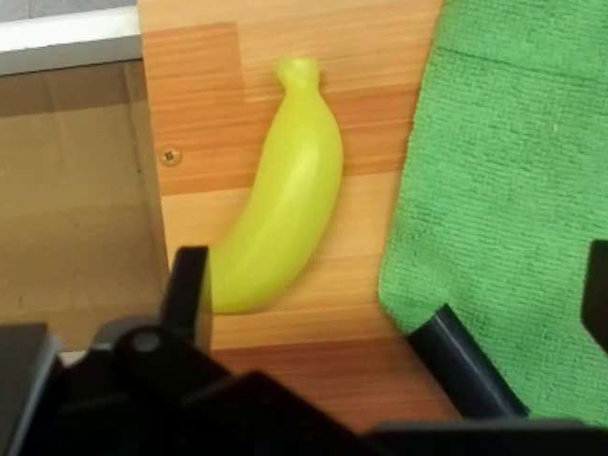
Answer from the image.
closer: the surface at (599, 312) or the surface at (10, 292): the surface at (599, 312)
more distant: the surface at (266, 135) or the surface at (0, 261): the surface at (0, 261)
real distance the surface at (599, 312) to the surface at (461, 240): 3 in
